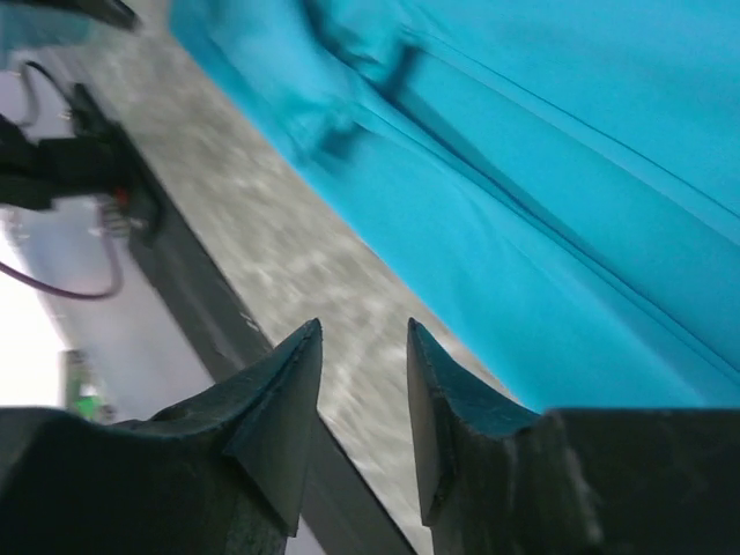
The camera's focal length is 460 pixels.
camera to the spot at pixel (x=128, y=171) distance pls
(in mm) 470 mm
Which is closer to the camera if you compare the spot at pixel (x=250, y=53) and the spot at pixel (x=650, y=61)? the spot at pixel (x=650, y=61)
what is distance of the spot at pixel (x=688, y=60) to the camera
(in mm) 164 mm
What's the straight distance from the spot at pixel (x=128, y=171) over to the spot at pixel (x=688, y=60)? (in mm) 483 mm
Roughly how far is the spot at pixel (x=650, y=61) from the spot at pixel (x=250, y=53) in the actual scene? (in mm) 222 mm
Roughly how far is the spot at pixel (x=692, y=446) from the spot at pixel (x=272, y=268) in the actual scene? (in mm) 352 mm
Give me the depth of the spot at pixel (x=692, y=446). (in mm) 32 mm
